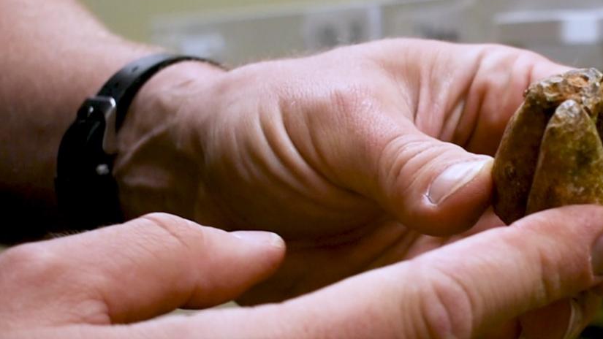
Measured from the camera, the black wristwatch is 49.4 centimeters away.
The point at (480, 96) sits 46.0 centimeters from the camera.
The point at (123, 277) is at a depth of 33.5 centimeters.
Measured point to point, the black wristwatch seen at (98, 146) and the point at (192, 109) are 3.8 centimeters apart.
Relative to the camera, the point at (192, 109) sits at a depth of 48.0 centimeters.
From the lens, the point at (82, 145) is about 49.2 centimeters away.
